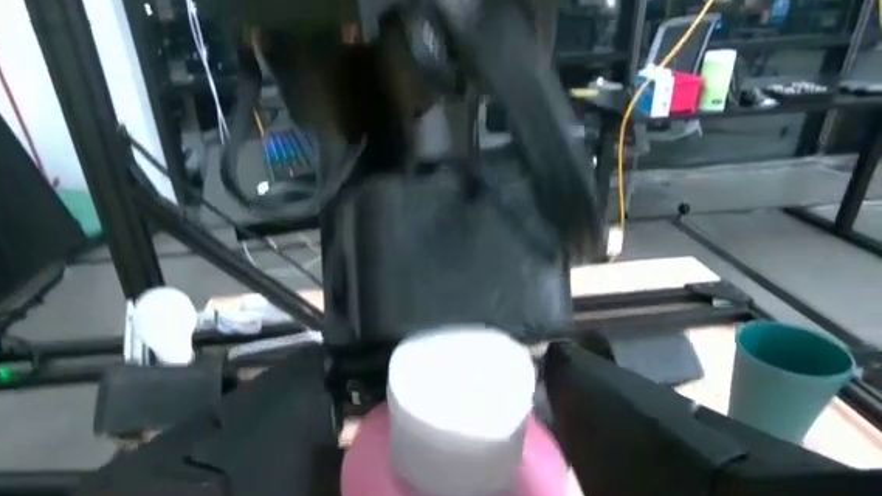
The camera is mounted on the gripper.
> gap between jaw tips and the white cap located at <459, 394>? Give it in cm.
1.4 centimetres
